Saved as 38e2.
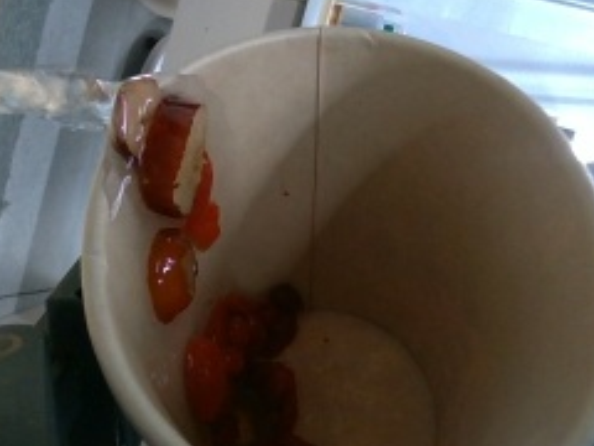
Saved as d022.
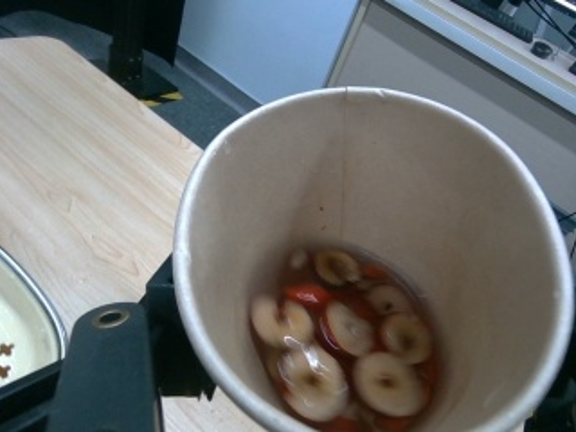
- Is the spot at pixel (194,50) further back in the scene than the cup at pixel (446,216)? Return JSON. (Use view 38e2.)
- {"value": true}
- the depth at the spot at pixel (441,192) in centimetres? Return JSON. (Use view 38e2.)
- {"value_cm": 11.2}
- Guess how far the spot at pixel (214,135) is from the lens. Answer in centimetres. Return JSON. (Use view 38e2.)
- {"value_cm": 9.9}
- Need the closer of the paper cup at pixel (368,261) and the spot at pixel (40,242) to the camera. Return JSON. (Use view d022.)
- {"value": "paper cup at pixel (368,261)"}
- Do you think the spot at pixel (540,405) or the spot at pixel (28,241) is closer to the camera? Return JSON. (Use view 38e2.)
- {"value": "spot at pixel (540,405)"}
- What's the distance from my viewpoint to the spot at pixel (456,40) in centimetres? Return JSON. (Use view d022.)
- {"value_cm": 116.1}
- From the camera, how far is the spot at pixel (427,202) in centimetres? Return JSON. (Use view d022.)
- {"value_cm": 10.9}
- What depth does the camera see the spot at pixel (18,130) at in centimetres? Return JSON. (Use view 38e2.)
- {"value_cm": 142.8}
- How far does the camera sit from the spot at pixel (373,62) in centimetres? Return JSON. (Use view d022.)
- {"value_cm": 137.3}
